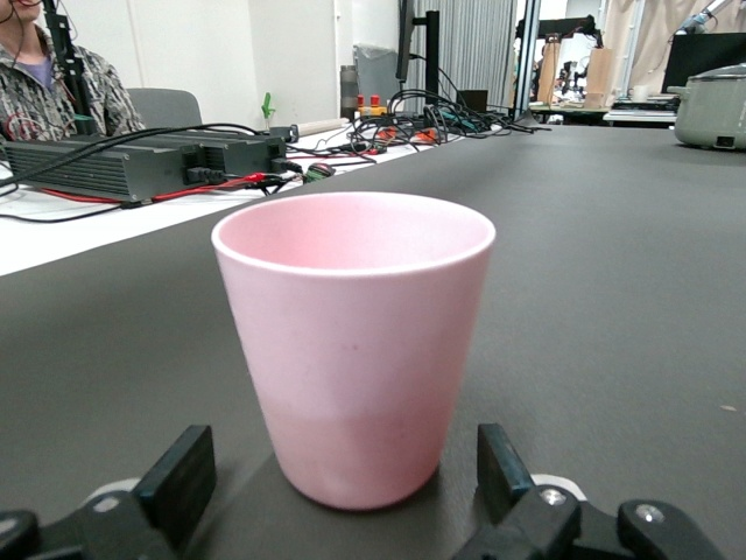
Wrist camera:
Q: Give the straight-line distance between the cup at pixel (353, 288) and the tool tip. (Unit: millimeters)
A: ~93 mm
